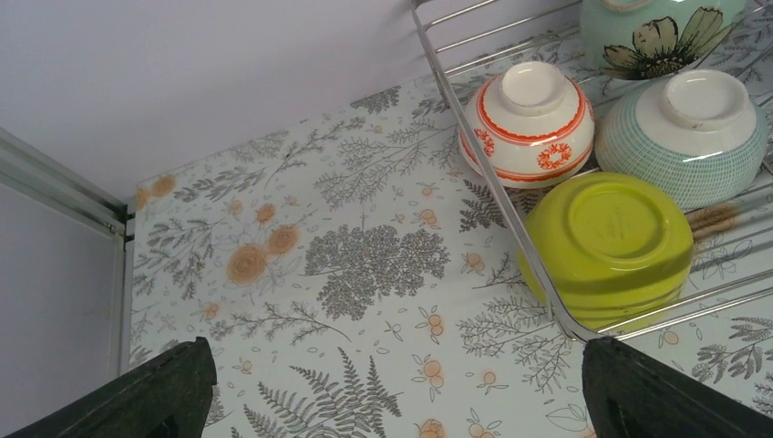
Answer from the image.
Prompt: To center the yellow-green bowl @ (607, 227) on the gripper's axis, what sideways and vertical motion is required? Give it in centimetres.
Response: 13.5 to the right, then 3.9 down

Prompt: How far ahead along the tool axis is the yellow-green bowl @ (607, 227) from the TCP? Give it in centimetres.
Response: 15.2

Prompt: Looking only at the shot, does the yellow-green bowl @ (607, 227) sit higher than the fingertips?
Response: yes

